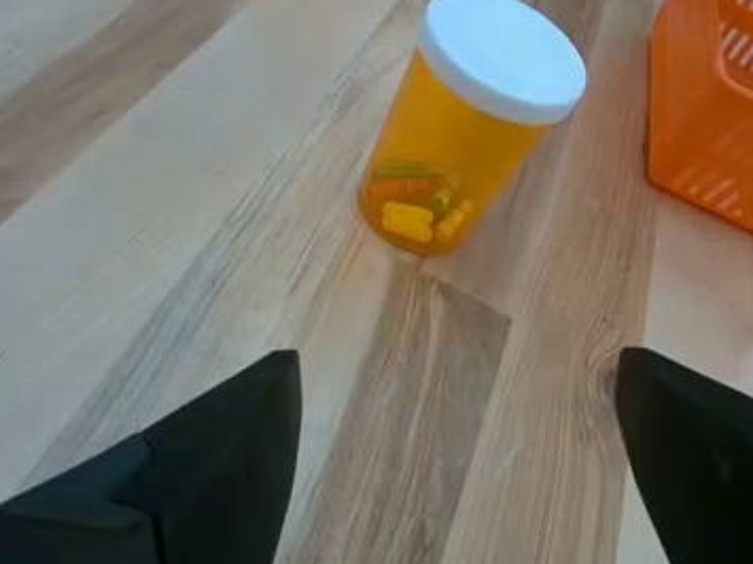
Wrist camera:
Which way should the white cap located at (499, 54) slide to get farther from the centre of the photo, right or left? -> right
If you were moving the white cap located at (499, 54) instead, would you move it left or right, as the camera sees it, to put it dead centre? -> left
